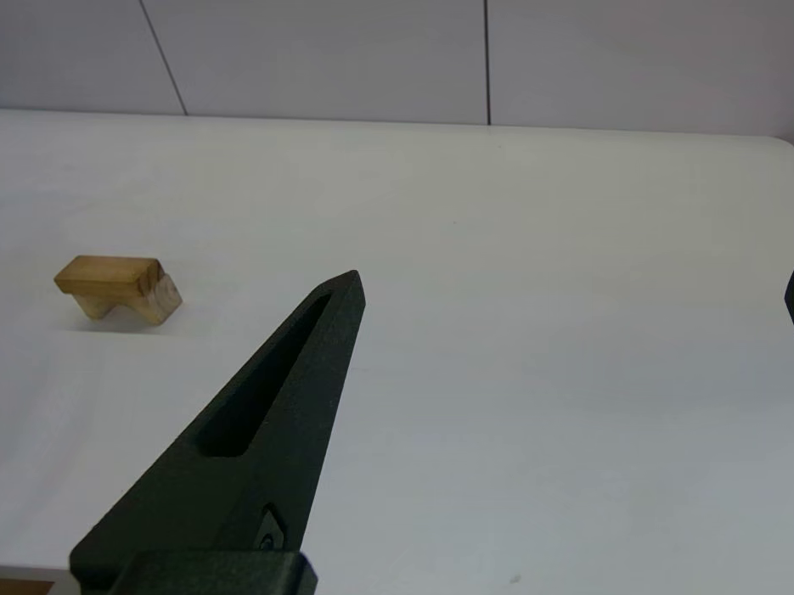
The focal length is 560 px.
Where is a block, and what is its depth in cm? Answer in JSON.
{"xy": [108, 281], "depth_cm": 37.5}
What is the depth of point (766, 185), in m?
0.582
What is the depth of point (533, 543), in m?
0.286
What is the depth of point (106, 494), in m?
0.300
